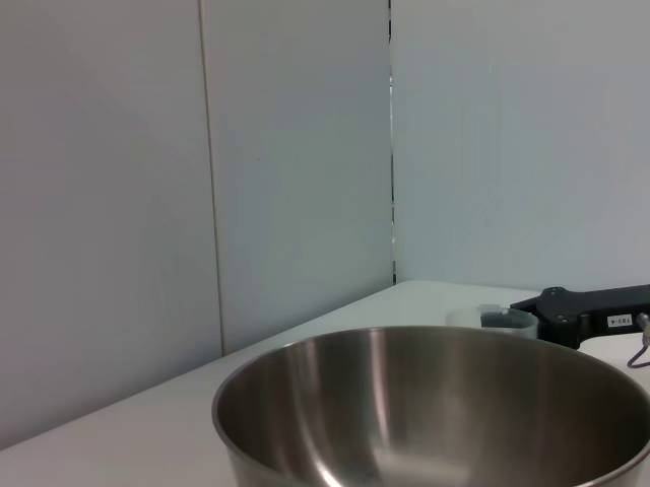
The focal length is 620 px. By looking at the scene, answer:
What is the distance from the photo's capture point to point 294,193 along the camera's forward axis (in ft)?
2.478

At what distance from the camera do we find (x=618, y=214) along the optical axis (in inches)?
31.61

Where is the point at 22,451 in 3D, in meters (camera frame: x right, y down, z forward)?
(-0.218, 0.152, 0.461)

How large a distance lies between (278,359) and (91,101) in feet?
0.957

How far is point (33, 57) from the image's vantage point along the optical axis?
0.479 metres

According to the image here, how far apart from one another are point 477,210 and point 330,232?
229 millimetres

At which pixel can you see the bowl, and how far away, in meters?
[437,407], 0.398 meters

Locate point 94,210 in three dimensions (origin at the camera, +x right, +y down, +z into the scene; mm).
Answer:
(-191, -31, 532)

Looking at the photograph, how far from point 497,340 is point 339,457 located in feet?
0.400

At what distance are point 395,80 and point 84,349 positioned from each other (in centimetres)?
61.0

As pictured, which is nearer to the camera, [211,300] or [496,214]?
[211,300]

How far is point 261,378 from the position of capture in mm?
361

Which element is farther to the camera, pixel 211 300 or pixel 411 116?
pixel 411 116

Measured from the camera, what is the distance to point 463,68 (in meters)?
0.874

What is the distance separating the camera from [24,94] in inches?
18.74

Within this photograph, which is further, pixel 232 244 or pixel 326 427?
pixel 232 244

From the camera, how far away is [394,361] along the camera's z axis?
1.338ft

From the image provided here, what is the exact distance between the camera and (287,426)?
1.204 feet
